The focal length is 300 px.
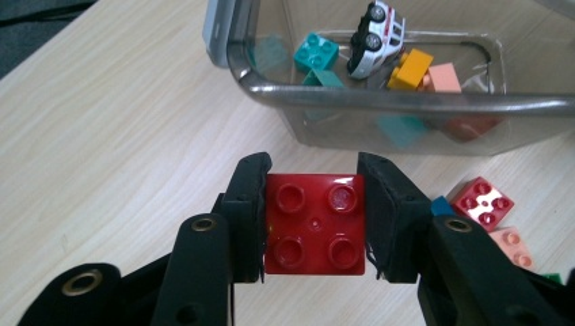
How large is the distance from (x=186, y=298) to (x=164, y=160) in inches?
10.26

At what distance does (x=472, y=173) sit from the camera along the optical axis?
252 millimetres

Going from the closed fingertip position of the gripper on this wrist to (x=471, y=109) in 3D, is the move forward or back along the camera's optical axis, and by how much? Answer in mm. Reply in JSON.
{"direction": "forward", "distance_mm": 24}

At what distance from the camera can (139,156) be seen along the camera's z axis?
0.29m

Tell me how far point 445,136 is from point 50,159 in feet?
1.22

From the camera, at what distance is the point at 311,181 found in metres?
0.09

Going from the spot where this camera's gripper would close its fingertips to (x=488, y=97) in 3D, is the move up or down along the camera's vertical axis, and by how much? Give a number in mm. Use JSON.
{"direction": "up", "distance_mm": 39}

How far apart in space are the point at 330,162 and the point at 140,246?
0.19 m

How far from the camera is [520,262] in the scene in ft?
0.68

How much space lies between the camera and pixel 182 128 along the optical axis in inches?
11.65

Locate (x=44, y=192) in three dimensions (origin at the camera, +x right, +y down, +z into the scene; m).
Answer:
(-0.246, 0.029, 0.295)

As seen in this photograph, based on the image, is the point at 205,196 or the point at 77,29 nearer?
the point at 205,196

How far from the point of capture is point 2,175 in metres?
0.31

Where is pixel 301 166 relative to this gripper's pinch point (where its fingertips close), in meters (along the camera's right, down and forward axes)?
(0.004, -0.005, 0.158)

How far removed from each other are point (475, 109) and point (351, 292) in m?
0.17

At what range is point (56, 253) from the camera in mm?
277

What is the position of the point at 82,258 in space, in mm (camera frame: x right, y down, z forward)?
(-191, 89, 272)

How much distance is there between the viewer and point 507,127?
174mm

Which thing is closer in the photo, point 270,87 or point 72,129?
point 270,87

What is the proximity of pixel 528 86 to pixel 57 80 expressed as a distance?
0.49m

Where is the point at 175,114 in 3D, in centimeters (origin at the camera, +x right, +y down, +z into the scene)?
(-11.5, -5.0, 30.1)

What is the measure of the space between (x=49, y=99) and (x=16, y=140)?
55 millimetres

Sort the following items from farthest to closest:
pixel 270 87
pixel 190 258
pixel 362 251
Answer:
pixel 270 87, pixel 362 251, pixel 190 258

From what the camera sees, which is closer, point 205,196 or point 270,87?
point 270,87

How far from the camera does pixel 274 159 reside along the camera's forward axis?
10.86 inches

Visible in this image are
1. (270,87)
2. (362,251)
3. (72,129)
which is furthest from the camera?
(72,129)

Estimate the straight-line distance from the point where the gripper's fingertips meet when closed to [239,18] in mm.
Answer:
112
